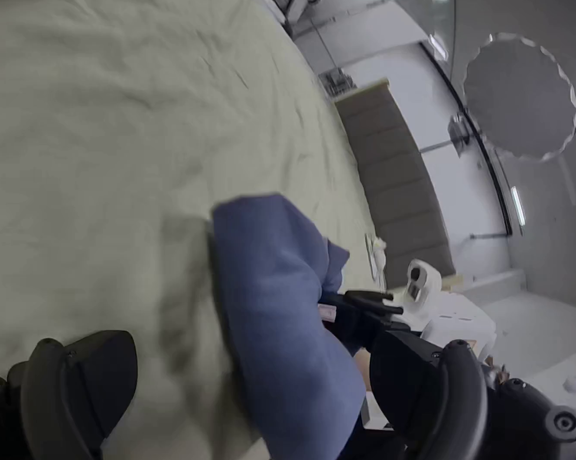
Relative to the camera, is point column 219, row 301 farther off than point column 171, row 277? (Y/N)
Y
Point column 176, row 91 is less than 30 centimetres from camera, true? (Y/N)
Y
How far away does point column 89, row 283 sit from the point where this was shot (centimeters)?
Point column 89, row 283 sits about 8 centimetres away.
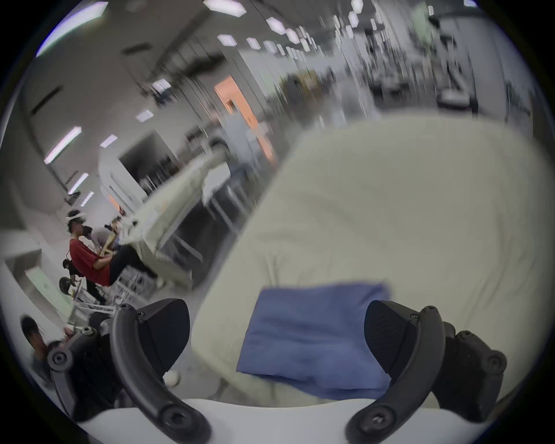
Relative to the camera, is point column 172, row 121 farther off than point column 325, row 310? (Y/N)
Y
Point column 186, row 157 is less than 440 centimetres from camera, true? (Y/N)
N
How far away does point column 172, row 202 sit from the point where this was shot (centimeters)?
Point column 172, row 202 sits about 98 centimetres away.
